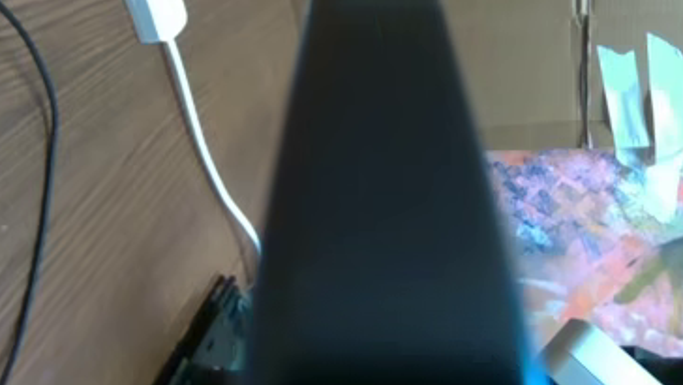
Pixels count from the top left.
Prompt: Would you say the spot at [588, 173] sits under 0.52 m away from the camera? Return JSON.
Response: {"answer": false}

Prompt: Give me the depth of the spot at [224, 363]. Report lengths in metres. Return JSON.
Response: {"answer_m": 0.685}

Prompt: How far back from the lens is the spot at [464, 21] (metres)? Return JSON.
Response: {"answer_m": 0.895}

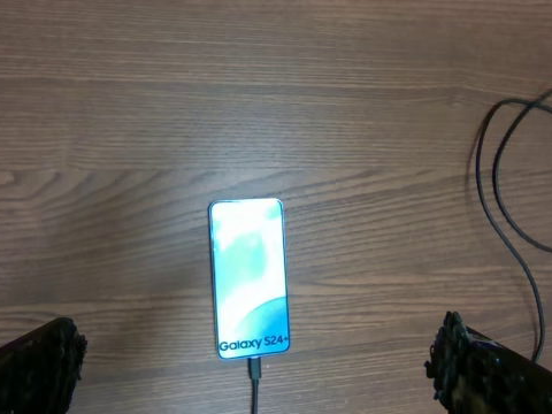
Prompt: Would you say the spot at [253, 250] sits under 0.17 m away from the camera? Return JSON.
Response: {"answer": false}

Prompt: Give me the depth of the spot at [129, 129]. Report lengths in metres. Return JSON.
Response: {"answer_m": 0.363}

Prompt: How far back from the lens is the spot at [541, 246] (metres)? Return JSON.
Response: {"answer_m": 0.484}

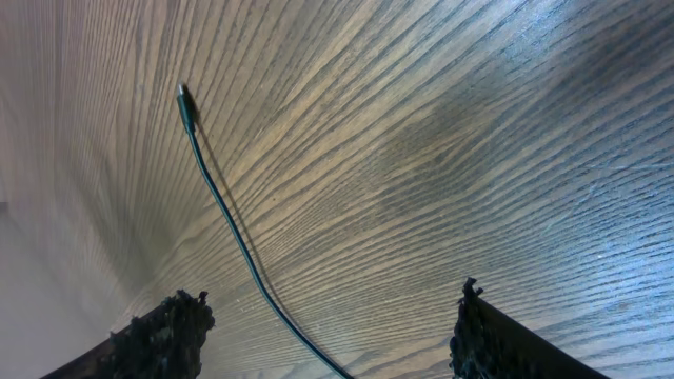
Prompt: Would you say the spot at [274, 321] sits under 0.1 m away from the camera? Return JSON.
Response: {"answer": false}

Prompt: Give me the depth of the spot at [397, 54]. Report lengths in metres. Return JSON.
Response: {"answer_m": 0.147}

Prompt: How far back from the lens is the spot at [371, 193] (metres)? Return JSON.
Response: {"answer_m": 0.186}

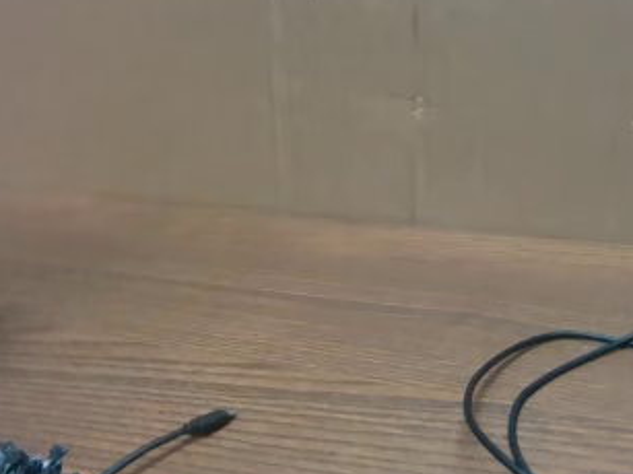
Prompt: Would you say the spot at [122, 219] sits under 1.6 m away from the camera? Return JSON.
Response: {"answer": true}

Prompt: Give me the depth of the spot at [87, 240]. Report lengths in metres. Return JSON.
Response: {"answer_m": 0.683}

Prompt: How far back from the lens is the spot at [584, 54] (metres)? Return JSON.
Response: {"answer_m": 0.546}

